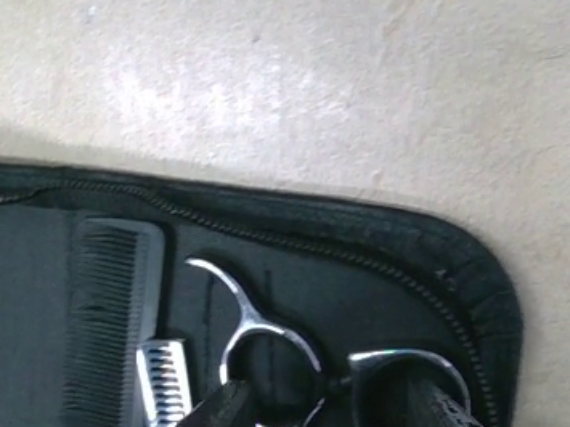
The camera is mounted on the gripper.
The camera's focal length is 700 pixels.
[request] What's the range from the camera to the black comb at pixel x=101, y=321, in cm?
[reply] Roughly 16.8 centimeters from the viewpoint.
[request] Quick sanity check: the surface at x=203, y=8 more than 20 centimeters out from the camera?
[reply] no
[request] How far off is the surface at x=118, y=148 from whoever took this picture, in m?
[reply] Its depth is about 0.171 meters.
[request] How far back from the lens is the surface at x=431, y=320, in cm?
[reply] Roughly 14.3 centimeters from the viewpoint.
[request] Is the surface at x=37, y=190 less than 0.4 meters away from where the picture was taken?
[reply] yes
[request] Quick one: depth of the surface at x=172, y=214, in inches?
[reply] That's 6.3 inches.
